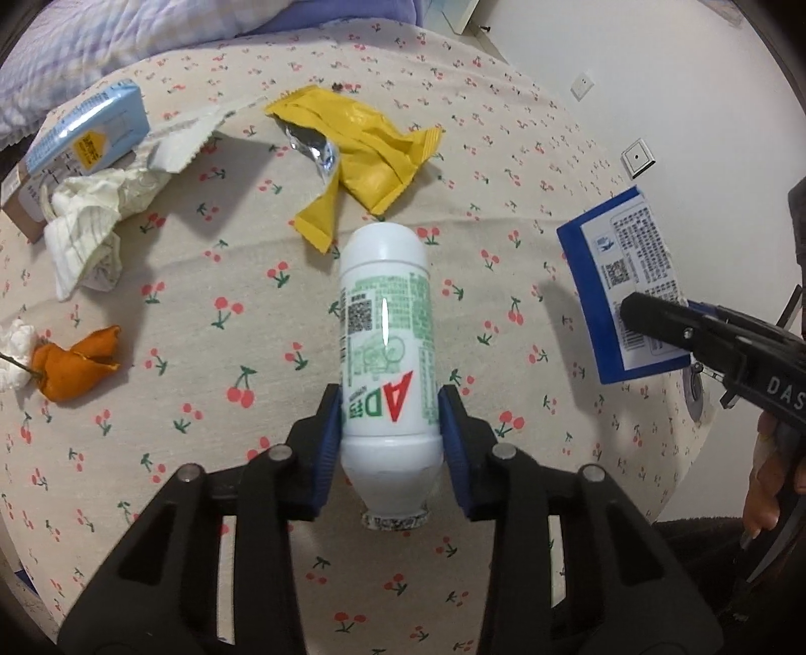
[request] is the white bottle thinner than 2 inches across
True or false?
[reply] True.
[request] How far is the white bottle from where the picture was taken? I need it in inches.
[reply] Somewhere near 3.6 inches.
